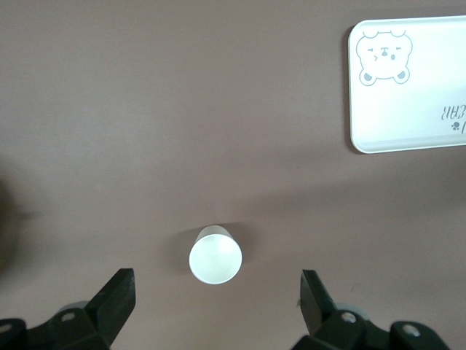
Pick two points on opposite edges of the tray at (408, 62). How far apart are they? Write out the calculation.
Real size ≈ 22.2 cm
Edges: (406, 19), (410, 148)
Size in the image = √((410 - 406)² + (148 - 19)²) = 129 px
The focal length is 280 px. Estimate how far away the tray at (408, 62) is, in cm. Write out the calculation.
Depth = focal length × real size / size in the image = 280 × 22.2 / 129 = 48.2 cm
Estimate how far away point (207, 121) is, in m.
0.47
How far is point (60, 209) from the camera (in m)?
0.46
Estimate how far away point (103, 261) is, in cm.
48.1
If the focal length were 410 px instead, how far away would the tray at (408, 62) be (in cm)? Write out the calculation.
Depth = focal length × real size / size in the image = 410 × 22.2 / 129 = 70.6 cm
